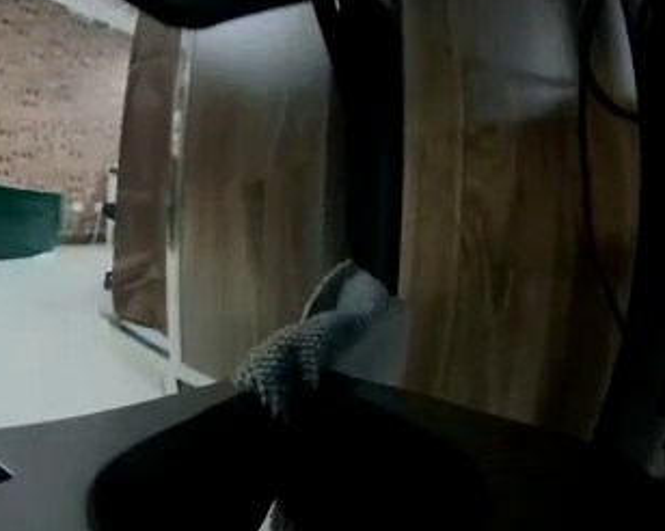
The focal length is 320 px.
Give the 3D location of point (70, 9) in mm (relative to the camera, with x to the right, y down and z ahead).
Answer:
(-2950, -2763, 2228)

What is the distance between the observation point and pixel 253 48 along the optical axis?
40.1cm

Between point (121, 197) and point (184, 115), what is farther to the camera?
point (121, 197)

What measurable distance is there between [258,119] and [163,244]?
0.374 meters

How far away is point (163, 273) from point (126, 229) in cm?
15.3

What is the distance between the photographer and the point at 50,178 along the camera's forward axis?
2682 mm

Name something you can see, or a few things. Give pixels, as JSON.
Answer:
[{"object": "grey cloth", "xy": [299, 357]}]

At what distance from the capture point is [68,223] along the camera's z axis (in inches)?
117.52

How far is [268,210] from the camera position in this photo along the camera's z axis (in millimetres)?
427

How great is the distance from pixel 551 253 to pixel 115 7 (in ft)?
16.043

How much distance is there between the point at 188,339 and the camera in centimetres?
54.8

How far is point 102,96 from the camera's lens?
2.965 metres

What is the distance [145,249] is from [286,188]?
0.431 metres

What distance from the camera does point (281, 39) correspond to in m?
0.381

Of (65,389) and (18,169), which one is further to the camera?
(18,169)

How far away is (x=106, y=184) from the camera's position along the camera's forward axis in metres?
3.339

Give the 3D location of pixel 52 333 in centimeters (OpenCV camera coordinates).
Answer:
(-105.6, 31.2, 101.0)

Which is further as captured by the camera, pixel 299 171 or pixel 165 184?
pixel 165 184
